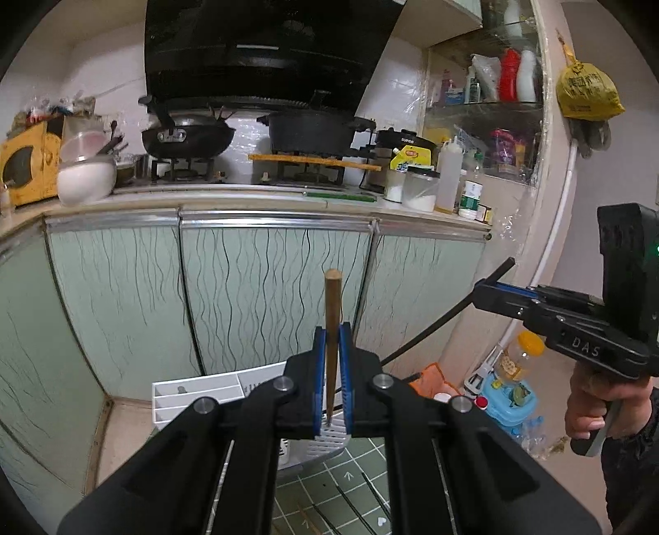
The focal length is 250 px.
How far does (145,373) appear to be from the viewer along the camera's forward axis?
59.4 cm

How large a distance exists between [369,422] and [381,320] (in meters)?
0.675

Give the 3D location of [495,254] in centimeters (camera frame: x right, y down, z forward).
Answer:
(54.3, -6.3, 70.3)

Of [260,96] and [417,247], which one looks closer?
[417,247]

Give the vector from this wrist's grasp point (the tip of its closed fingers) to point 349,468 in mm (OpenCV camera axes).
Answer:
(32, 279, 186)

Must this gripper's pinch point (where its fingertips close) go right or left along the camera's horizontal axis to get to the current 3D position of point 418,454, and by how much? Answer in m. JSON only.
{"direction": "right", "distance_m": 0.022}

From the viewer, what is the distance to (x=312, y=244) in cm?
57.8

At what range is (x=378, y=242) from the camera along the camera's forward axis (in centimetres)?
60.5

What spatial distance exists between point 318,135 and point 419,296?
0.568 m

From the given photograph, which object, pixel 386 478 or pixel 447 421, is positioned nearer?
pixel 447 421

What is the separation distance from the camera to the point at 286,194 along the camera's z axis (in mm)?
559

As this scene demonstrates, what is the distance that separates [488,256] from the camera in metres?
0.730

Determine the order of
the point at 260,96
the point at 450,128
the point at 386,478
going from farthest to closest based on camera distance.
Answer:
the point at 450,128, the point at 260,96, the point at 386,478

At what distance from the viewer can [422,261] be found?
0.671 meters

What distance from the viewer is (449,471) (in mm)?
49

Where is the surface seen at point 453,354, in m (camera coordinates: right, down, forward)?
(0.485, 0.320, 0.876)

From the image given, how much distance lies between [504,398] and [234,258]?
3.270 ft

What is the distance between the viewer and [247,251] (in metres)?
0.543

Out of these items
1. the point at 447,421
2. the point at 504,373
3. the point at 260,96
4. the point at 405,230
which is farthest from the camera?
the point at 260,96

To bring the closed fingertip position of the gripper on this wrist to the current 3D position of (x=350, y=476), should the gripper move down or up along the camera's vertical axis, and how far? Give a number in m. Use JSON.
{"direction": "down", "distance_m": 0.286}

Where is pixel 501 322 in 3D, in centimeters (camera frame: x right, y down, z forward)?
(57.2, 16.5, 69.3)

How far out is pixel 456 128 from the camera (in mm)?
857

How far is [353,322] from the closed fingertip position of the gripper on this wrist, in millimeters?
591

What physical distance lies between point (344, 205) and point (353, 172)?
587mm

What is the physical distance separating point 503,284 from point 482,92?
997mm

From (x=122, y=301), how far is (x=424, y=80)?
4.969 ft

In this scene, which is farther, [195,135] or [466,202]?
[466,202]
